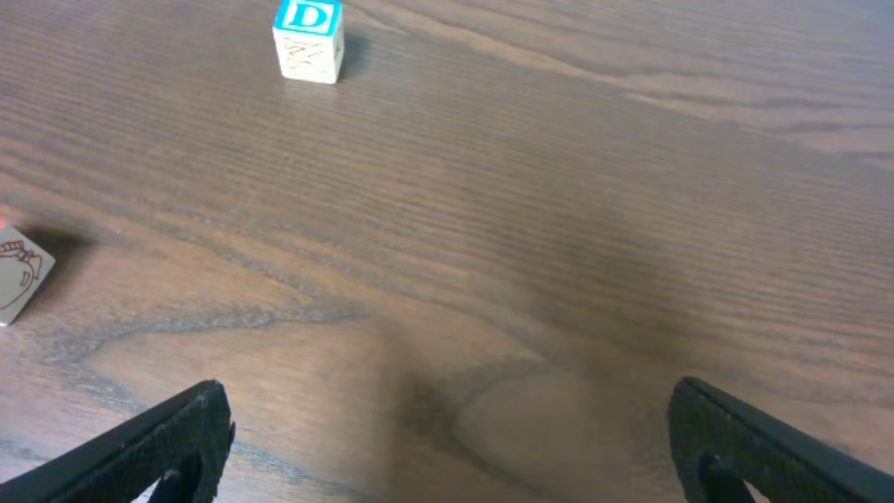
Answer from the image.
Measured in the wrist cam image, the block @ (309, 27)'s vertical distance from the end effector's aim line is 7.9 cm up.
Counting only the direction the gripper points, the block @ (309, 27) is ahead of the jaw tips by 17.6 cm.
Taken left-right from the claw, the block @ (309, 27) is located 6.7 cm to the left.
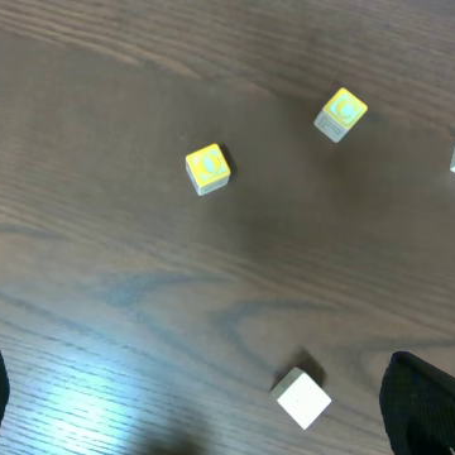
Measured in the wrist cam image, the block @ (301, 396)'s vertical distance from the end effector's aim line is 18.0 cm down.
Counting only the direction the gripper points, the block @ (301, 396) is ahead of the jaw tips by 15.2 cm.
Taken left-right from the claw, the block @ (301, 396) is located 8.5 cm to the right.
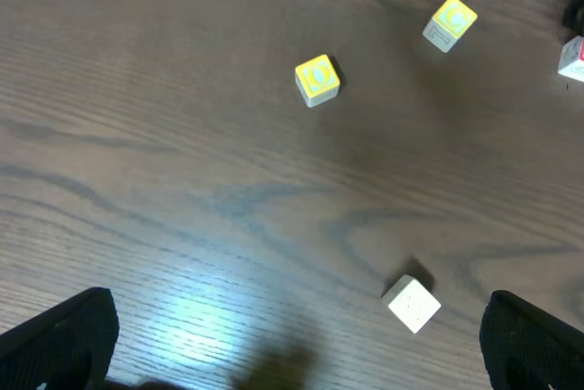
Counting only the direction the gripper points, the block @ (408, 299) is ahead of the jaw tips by 16.4 cm.
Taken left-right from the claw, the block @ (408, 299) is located 8.8 cm to the right.
